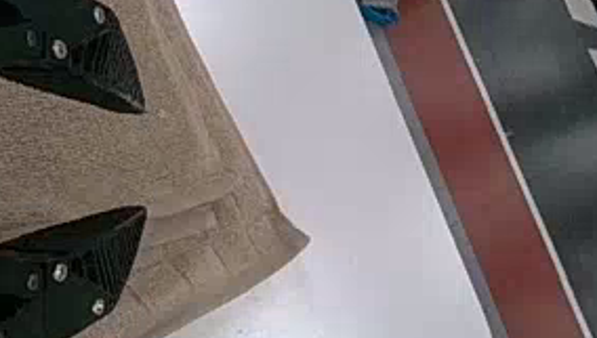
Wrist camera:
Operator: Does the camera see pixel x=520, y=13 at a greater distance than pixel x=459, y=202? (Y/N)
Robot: Y
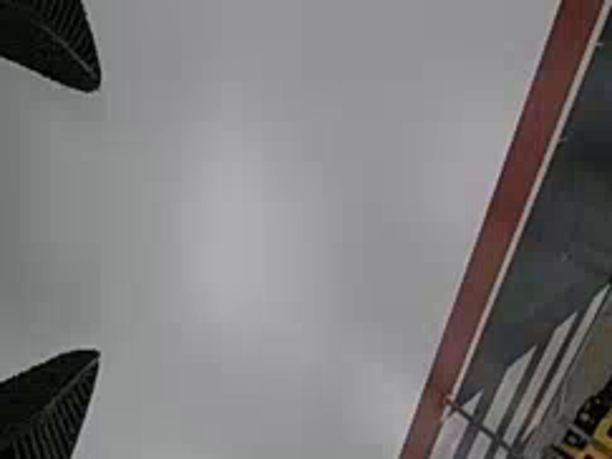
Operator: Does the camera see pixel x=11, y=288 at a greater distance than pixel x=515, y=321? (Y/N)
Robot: N
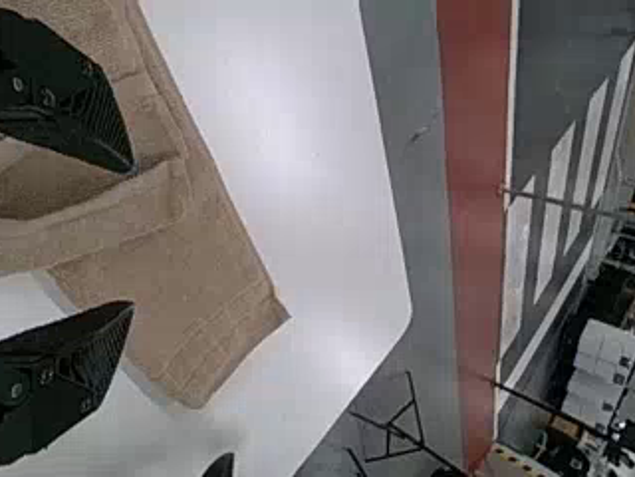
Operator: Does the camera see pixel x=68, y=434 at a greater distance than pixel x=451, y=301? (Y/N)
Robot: N
